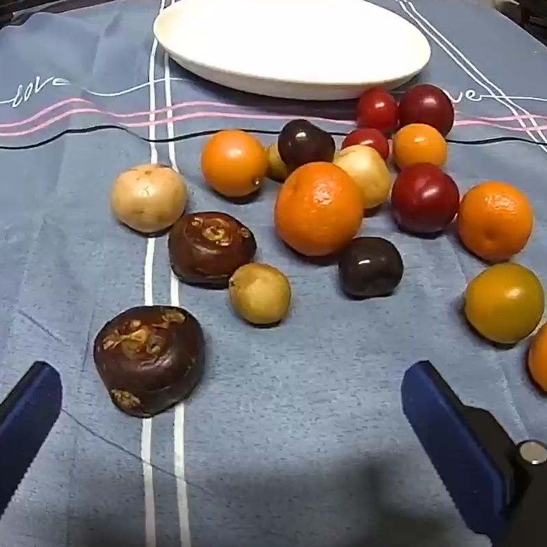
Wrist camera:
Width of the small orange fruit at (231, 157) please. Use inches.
1.5 inches
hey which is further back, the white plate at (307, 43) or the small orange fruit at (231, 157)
the white plate
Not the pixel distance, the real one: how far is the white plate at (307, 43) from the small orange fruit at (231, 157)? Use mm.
222 millimeters
